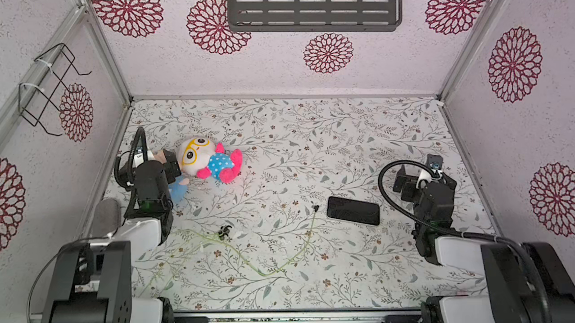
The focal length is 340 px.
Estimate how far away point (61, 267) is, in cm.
45.3
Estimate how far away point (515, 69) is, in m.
0.933
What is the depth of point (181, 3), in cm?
99.8
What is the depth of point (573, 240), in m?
0.753
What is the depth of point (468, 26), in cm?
106.7
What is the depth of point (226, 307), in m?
0.796
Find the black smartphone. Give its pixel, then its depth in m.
(336, 206), 0.979 m
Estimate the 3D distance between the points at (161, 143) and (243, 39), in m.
0.436
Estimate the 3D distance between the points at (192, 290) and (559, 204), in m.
0.899
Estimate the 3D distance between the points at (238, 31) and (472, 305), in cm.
91.6
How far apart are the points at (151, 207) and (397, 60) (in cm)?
92.3
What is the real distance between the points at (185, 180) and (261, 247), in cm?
28.3
